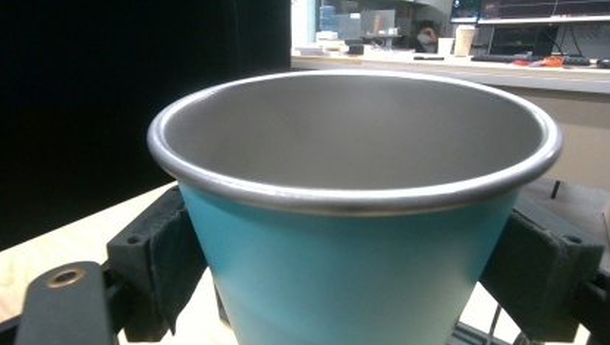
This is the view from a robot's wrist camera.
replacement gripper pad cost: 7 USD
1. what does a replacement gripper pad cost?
A replacement gripper pad costs 7 USD.
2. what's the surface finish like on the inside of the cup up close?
plain matte grey, no pattern
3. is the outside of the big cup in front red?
no, it's teal blue
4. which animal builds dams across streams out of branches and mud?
Beavers build dams out of branches and mud.
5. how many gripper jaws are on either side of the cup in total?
There are two, one on each side.
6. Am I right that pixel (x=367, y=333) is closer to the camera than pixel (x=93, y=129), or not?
yes
